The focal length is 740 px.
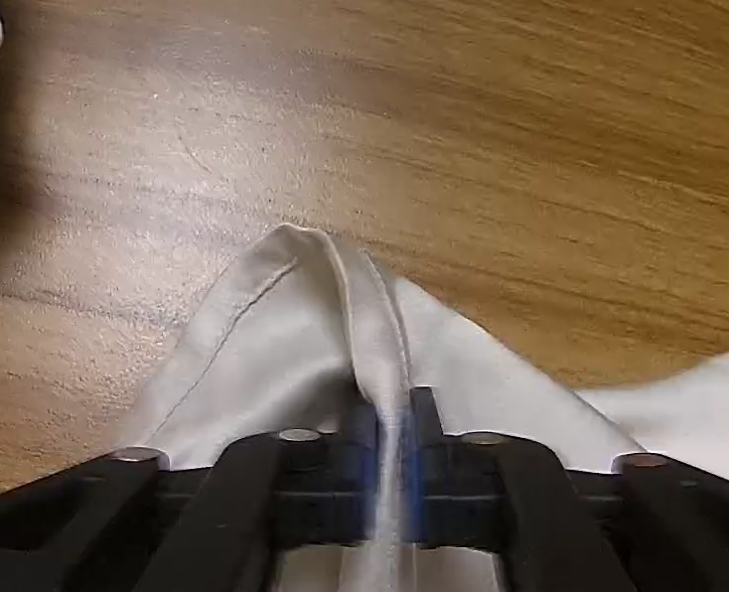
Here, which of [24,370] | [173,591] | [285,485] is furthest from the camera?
[24,370]

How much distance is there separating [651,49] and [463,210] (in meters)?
0.089

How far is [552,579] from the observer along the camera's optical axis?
2.63 inches

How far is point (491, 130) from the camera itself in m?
0.195

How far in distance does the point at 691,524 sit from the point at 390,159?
0.431ft

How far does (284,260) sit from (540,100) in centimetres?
8.7

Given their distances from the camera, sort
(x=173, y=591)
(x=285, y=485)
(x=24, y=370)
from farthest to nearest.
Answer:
1. (x=24, y=370)
2. (x=285, y=485)
3. (x=173, y=591)

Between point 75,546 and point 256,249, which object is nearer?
point 75,546

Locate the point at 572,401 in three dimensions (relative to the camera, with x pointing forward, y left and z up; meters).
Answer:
(0.157, -0.045, -0.024)

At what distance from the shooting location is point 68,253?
0.167 m

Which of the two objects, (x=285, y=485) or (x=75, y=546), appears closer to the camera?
(x=75, y=546)

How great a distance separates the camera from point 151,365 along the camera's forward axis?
0.164m

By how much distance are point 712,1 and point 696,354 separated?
12.8 centimetres

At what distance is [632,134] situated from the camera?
0.667 feet

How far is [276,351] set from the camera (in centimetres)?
15.5

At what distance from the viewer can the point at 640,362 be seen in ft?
0.610

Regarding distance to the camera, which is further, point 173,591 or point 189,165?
point 189,165

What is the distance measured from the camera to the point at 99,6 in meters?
0.183

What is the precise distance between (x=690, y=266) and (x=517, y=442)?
118 millimetres

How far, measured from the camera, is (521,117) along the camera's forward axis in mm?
198

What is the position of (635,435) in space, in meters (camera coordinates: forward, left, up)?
(0.174, -0.066, -0.036)

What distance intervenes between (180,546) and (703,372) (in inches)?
6.23

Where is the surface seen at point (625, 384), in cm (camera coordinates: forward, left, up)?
(18.3, -6.7, -2.4)
